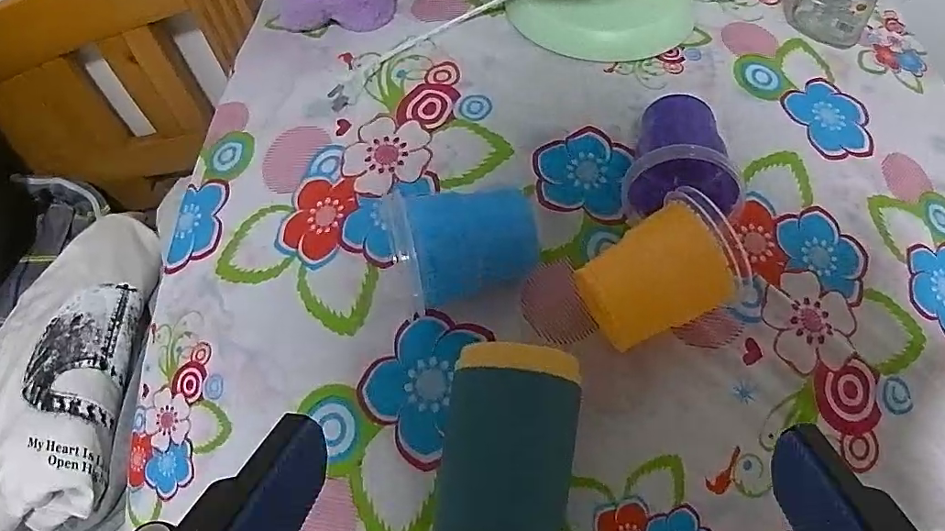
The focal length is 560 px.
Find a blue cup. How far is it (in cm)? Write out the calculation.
Position in the image: (471, 243)
Edge pixels: (399, 256), (536, 211)
Span in the image = sqrt((536 - 399)^2 + (256 - 211)^2) = 144 px
True span: about 8.3 cm
Distance = focal length * true span / span in the image = 560 * 8.3 / 144 = 32.3 cm
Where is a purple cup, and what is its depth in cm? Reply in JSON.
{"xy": [680, 163], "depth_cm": 32.2}
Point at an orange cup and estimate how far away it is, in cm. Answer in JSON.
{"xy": [655, 278], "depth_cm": 29.7}
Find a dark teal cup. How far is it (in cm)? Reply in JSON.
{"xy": [508, 452], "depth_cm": 25.7}
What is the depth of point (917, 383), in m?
0.32
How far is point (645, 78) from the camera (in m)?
0.45
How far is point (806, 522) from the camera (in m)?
0.09
